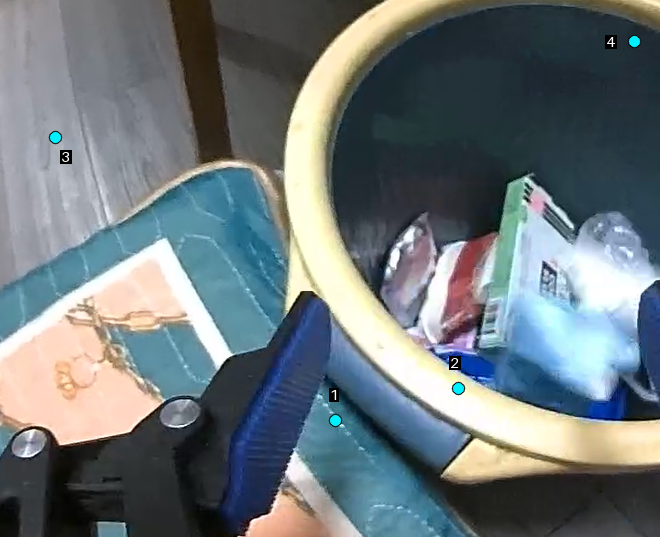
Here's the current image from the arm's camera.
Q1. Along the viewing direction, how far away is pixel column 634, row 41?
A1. approximately 266 mm

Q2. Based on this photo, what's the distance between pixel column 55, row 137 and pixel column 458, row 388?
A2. approximately 598 mm

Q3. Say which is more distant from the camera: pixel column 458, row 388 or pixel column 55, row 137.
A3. pixel column 55, row 137

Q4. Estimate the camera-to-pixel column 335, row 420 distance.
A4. approximately 196 mm

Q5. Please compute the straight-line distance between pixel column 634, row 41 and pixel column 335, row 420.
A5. approximately 258 mm

